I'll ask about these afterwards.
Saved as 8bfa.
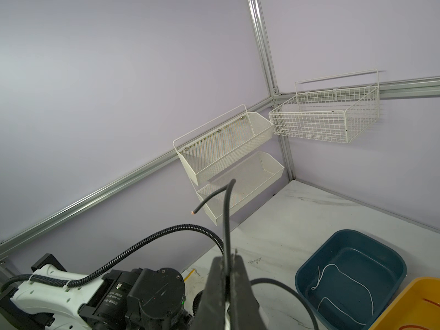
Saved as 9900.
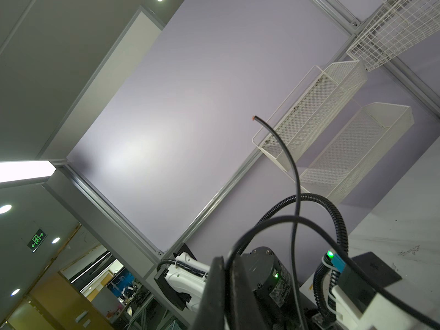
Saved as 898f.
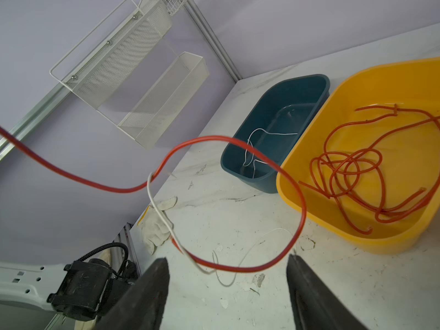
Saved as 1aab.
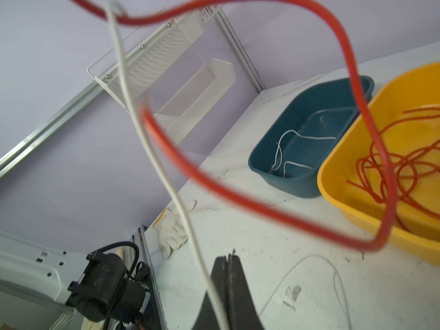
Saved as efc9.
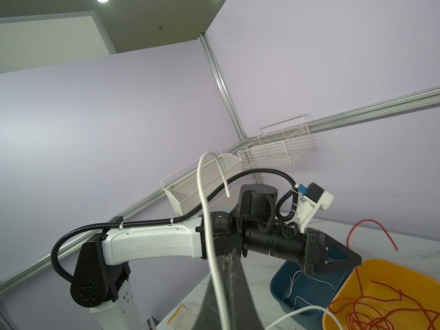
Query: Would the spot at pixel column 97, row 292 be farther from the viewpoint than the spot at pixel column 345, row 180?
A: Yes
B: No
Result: B
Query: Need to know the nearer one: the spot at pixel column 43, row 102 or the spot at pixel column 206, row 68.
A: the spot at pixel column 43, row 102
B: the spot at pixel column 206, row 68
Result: A
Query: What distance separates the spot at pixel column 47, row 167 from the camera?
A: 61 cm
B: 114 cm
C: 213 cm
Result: A
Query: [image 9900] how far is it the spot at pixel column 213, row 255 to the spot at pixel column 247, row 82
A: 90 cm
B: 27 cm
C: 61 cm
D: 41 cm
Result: C
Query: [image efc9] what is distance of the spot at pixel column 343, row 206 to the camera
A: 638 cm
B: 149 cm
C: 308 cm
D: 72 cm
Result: D
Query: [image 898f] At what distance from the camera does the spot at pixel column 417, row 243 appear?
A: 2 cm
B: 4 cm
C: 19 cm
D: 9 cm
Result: C
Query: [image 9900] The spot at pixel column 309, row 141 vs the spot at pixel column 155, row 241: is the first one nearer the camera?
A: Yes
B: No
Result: A
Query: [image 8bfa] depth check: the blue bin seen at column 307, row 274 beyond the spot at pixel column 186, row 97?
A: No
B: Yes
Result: A
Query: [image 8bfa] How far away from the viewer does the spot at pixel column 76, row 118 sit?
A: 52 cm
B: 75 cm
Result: A
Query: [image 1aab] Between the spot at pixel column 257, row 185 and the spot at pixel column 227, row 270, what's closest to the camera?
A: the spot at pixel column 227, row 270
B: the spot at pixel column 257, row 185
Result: A
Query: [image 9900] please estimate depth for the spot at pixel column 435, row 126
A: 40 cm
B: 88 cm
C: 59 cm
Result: C
